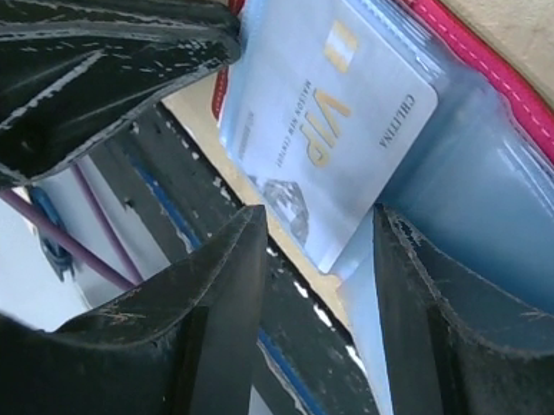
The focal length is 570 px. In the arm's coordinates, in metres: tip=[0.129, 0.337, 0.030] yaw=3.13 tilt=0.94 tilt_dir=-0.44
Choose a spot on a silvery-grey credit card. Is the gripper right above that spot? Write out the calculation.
Silvery-grey credit card: pixel (328, 106)
Where the gripper would land: (338, 207)
Gap right in the image ~ -0.003 m
Gap up in the image ~ 0.030 m
Image right, in the arm's axes = (cos(yaw), sin(yaw)) = (cos(3.13), sin(3.13)) = (-1.000, 0.012)
Image up, in the arm's axes = (-sin(yaw), cos(yaw)) = (-0.012, -1.000)
Move = gap right * image right + gap up * image up = -0.003 * (-1.000, 0.012) + 0.030 * (-0.012, -1.000) = (0.003, -0.030) m
Target = tip + move = (0.129, 0.337) + (0.003, -0.030) = (0.132, 0.307) m
Distance to move = sqrt(0.003**2 + (-0.030)**2) = 0.030 m
Lined up (within 0.02 m)? 0.030 >= 0.02, so no
